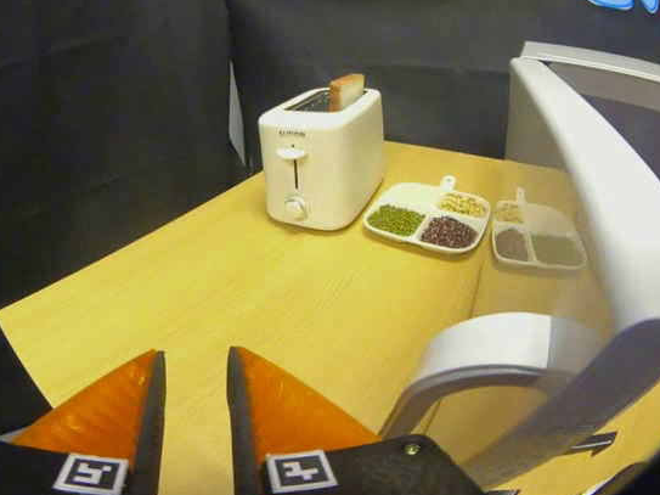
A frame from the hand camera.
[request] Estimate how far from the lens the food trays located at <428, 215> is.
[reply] 526 mm
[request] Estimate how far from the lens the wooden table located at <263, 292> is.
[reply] 425 mm
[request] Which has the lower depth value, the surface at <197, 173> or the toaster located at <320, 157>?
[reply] the toaster located at <320, 157>
